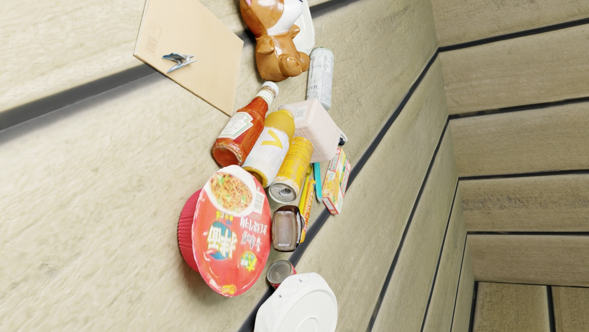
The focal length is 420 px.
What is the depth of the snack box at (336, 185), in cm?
107.7
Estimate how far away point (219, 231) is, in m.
0.617
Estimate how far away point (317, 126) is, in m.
0.859
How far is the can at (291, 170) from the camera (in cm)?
82.4
